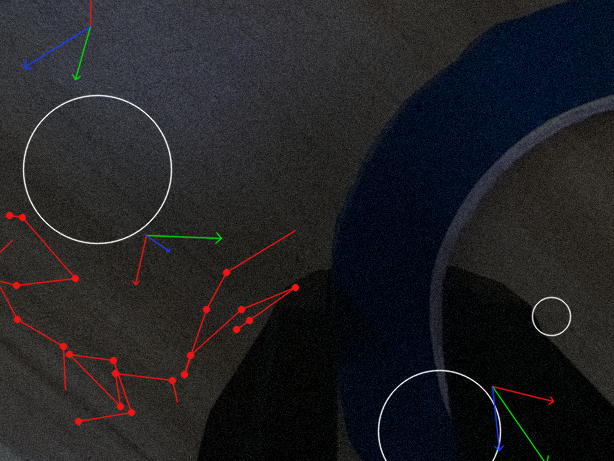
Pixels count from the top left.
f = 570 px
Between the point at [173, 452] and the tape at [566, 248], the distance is 0.092m.
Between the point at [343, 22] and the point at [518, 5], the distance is 0.036m.
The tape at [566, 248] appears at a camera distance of 0.115m.
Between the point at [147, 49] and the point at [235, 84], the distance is 0.018m.
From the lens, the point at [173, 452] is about 0.119m away.
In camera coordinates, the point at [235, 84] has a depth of 0.110m.
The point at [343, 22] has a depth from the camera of 0.110m.
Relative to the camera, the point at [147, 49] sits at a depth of 0.108m.
